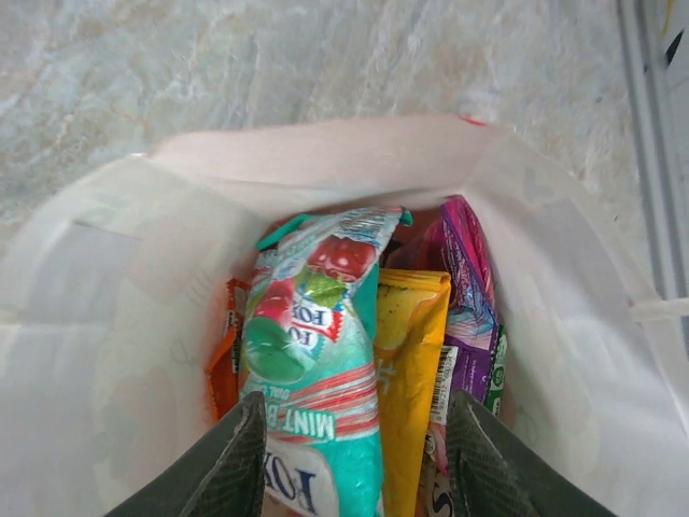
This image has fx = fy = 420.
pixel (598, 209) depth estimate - 0.113 m
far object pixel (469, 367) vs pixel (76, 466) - pixel (469, 367)
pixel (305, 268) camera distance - 0.187 m
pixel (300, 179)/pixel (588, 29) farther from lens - pixel (588, 29)
